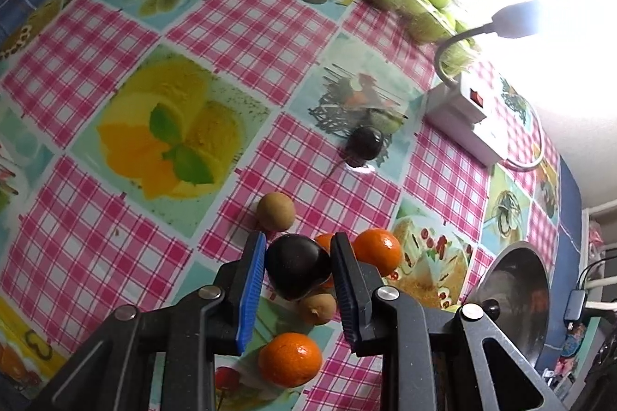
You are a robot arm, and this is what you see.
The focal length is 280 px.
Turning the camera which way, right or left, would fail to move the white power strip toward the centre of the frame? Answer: Left
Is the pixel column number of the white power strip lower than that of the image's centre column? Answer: No
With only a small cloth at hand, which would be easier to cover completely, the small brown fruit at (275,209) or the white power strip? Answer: The small brown fruit
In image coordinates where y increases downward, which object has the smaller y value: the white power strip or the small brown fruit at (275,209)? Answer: The white power strip
